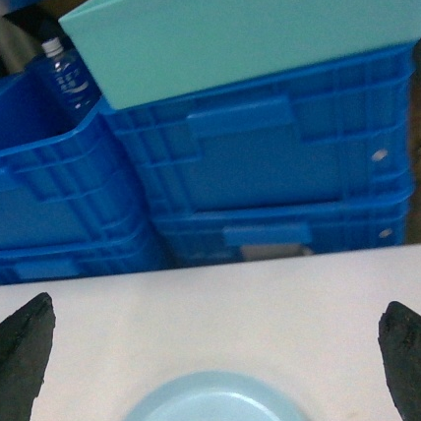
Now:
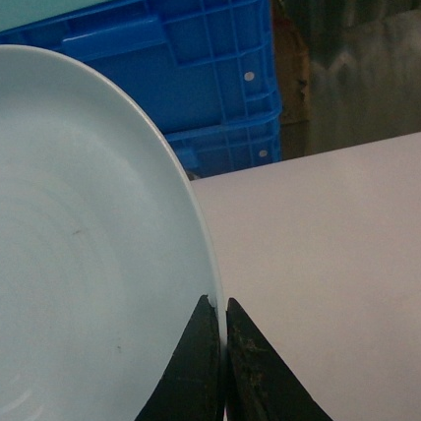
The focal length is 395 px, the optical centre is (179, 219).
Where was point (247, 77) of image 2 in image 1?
[377, 156]
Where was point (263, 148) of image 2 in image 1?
[386, 228]
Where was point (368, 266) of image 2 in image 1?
out of view
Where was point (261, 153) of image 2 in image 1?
[382, 233]
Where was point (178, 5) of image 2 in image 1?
[310, 86]
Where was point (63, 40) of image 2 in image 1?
[188, 117]
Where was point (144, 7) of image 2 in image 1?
[273, 87]
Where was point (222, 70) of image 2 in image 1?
[350, 149]
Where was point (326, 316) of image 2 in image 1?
out of view
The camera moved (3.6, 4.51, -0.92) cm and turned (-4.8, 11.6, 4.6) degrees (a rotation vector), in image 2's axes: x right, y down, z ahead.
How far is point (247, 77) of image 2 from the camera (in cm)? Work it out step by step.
Same point in image 1: (377, 156)
Lens distortion: small
Without the rotation = (377, 156) rotated by (4.8, -11.6, -4.6) degrees = (281, 116)
Shift in y = 116 - 77 = 39 px
Pixels from centre = 116 - 219 = -103 px
Depth = (focal length * move down - pixels from centre * move ahead) / shift = (395 * 4.51 - (-103) * (-0.92)) / 39 = (1781.45 - 94.76) / 39 = 1686.69 / 39 = 43.2 cm
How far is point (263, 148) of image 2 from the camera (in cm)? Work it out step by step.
Same point in image 1: (386, 228)
Lens distortion: small
Without the rotation = (386, 228) rotated by (4.8, -11.6, -4.6) degrees = (292, 183)
Shift in y = 183 - 148 = 35 px
Pixels from centre = 183 - 219 = -36 px
Depth = (focal length * move down - pixels from centre * move ahead) / shift = (395 * 4.51 - (-36) * (-0.92)) / 35 = (1781.45 - 33.12) / 35 = 1748.33 / 35 = 50.0 cm
